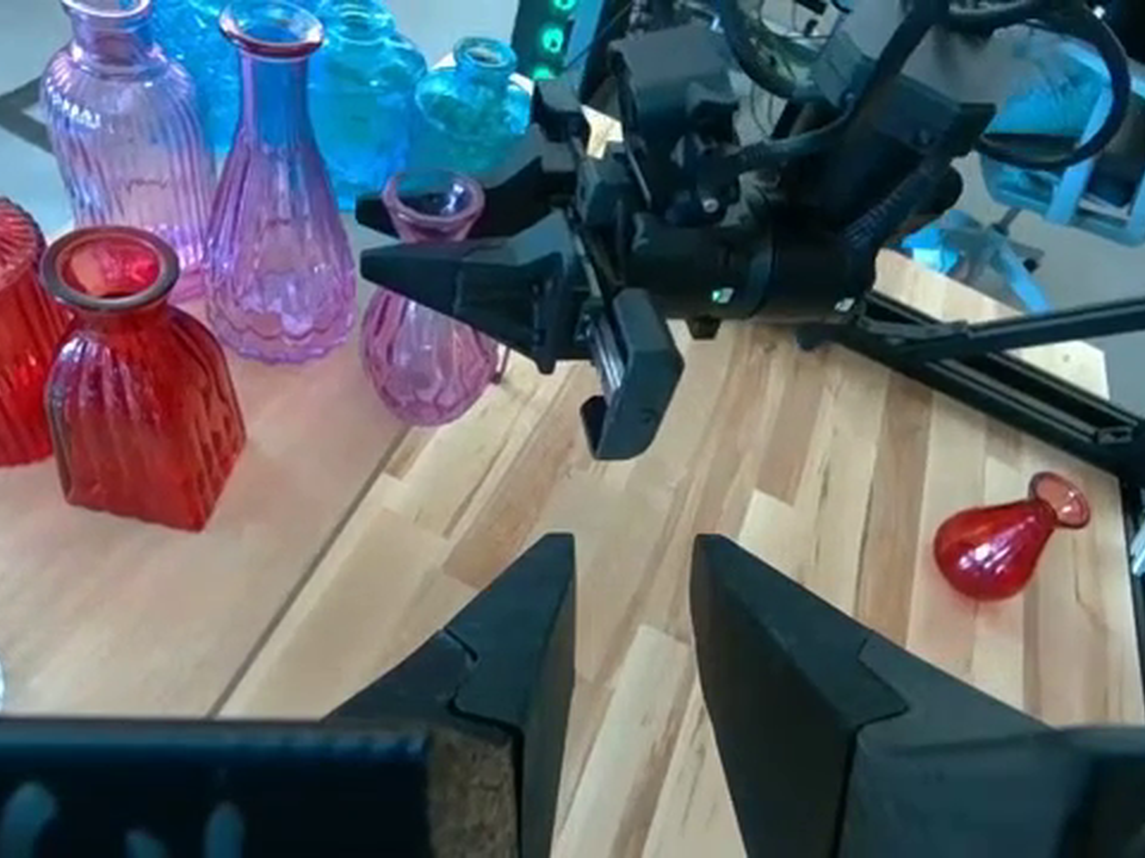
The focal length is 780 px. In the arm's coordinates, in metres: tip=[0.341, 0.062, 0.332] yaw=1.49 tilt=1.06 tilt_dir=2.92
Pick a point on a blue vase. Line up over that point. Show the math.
Blue vase: pixel (468, 98)
Going straight down, the gripper lands: below the picture
Error right in the picture: about -0.038 m
Error up in the picture: about 0.302 m
Picture right, in the arm's axes = (cos(yaw), sin(yaw)) = (cos(1.49), sin(1.49)) = (0.081, 0.997)
Picture up, in the arm's axes = (-sin(yaw), cos(yaw)) = (-0.997, 0.081)
Move = error right * picture right + error up * picture up = -0.038 * (0.081, 0.997) + 0.302 * (-0.997, 0.081) = (-0.304, -0.013) m
Target = tip + move = (0.341, 0.062) + (-0.304, -0.013) = (0.037, 0.049) m
Distance to move = sqrt((-0.304)^2 + (-0.013)^2) = 0.304 m
Lined up already (within 0.02 m)? 0.304 >= 0.02, so no
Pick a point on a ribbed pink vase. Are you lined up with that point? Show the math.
Ribbed pink vase: pixel (432, 365)
Going straight down, the gripper lands: below the picture
Error right in the picture: about -0.036 m
Error up in the picture: about 0.181 m
Picture right, in the arm's axes = (cos(yaw), sin(yaw)) = (cos(1.49), sin(1.49)) = (0.081, 0.997)
Picture up, in the arm's axes = (-sin(yaw), cos(yaw)) = (-0.997, 0.081)
Move = error right * picture right + error up * picture up = -0.036 * (0.081, 0.997) + 0.181 * (-0.997, 0.081) = (-0.183, -0.021) m
Target = tip + move = (0.341, 0.062) + (-0.183, -0.021) = (0.158, 0.041) m
Distance to move = sqrt((-0.183)^2 + (-0.021)^2) = 0.184 m
Lined up (within 0.02 m)? 0.184 >= 0.02, so no
